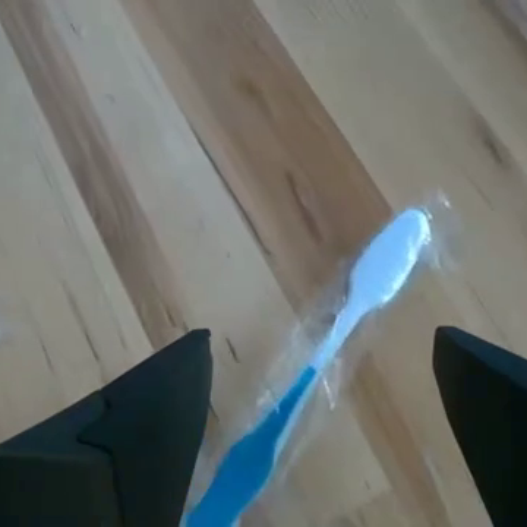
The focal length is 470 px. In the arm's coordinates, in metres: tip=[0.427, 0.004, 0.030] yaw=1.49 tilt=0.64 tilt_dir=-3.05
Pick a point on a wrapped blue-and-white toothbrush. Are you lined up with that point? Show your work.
Wrapped blue-and-white toothbrush: pixel (324, 352)
Spot straight below the gripper: (333, 349)
Offset right in the image ≈ -0.002 m
Offset up in the image ≈ -0.001 m
Image right, in the arm's axes = (cos(yaw), sin(yaw)) = (cos(1.49), sin(1.49)) = (0.081, 0.997)
Image up, in the arm's axes = (-sin(yaw), cos(yaw)) = (-0.997, 0.081)
Move = offset right × image right + offset up × image up = -0.002 × (0.081, 0.997) + (-0.001) × (-0.997, 0.081) = (0.001, -0.002) m
Goal = tip + move = (0.427, 0.004) + (0.001, -0.002) = (0.428, 0.002) m
Distance to move = √(0.001² + (-0.002)²) = 0.002 m
Lined up (within 0.02 m)? 0.002 < 0.02, so yes
